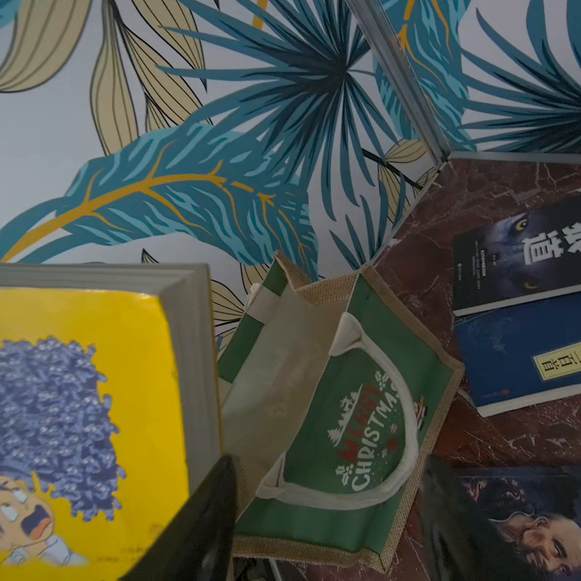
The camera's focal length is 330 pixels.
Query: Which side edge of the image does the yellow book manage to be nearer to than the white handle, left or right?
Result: left
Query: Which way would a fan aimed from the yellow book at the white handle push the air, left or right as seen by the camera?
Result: right
